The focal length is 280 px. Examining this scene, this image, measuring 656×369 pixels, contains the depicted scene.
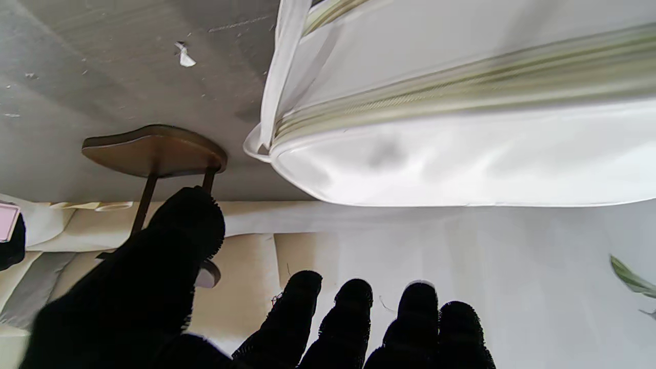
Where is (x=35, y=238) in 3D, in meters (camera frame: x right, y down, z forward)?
(-0.840, 0.124, 0.809)

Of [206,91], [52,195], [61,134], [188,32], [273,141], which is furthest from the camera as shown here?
[52,195]

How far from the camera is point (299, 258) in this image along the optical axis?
536 millimetres

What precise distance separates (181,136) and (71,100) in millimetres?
124

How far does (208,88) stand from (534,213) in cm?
53.1

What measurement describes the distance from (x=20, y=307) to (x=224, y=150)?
30.13 inches

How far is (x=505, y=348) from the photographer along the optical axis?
15.99 inches

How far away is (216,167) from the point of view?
0.450 meters

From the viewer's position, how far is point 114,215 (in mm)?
770

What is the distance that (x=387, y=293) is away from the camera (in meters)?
0.471

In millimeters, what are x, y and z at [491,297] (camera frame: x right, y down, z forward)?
(267, 159, 436)

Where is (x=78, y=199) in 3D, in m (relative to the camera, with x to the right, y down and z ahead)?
(-0.688, 0.008, 0.786)

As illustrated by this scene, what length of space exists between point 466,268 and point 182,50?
487mm

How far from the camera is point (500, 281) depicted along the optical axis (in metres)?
0.441

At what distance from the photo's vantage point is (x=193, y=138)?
1.256 ft

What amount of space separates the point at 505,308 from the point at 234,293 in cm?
46.6

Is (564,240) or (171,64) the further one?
(564,240)

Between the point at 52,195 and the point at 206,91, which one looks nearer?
the point at 206,91

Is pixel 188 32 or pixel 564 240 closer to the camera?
pixel 188 32

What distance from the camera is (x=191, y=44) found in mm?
234

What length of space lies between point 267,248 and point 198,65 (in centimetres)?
38.5

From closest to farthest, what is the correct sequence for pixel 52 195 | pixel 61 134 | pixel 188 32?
pixel 188 32
pixel 61 134
pixel 52 195

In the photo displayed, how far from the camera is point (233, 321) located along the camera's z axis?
0.524 metres
